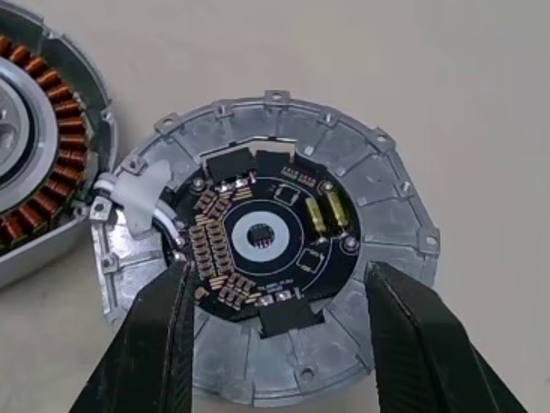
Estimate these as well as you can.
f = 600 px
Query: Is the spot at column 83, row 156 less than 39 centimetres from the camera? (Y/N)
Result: Y
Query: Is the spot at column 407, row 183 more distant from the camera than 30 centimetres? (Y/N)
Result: N
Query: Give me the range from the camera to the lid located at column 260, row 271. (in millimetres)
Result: 142 millimetres
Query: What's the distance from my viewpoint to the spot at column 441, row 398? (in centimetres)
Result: 7.2 centimetres
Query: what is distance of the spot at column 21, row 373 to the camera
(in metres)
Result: 0.152 metres
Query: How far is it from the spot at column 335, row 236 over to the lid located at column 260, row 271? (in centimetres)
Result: 2.0 centimetres
